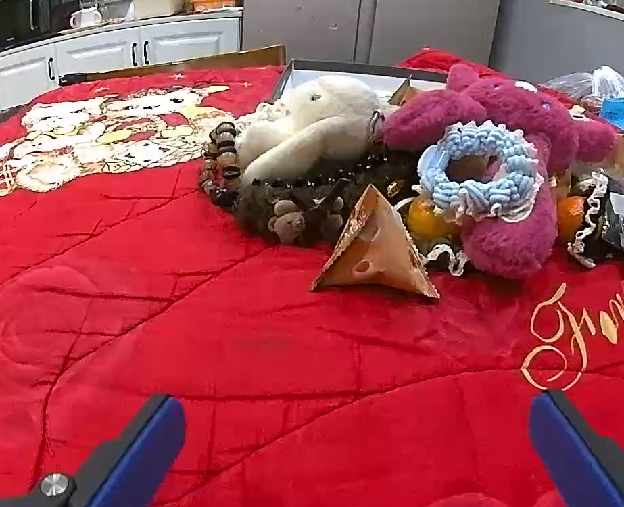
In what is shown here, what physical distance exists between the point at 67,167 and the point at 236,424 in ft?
0.94

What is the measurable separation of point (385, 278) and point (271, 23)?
1285 mm

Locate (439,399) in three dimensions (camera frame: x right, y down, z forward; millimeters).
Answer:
(48, 56, 147)

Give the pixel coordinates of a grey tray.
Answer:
[295, 75]

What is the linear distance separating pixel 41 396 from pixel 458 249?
0.693ft

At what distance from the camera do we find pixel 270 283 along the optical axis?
0.656 ft

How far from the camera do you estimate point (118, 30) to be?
1464 millimetres

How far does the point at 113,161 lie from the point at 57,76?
1730 mm

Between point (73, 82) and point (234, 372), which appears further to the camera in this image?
point (73, 82)

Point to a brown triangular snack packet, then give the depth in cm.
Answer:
(375, 248), 18.5 cm

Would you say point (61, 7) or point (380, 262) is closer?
point (380, 262)

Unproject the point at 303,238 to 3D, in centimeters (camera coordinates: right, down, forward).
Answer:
(-0.5, -0.8, 22.3)

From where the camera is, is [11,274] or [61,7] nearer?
[11,274]

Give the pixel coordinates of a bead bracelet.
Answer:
[220,165]

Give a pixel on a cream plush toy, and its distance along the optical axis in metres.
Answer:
[314,125], 0.228 metres

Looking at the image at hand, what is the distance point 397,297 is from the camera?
192 mm

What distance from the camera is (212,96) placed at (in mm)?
476

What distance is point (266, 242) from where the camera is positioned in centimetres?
22.7

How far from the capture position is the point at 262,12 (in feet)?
3.87

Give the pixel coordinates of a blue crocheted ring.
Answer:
[480,174]

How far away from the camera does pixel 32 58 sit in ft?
4.70

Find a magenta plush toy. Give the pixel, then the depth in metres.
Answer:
(510, 231), 0.176 metres

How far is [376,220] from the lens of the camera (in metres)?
0.18
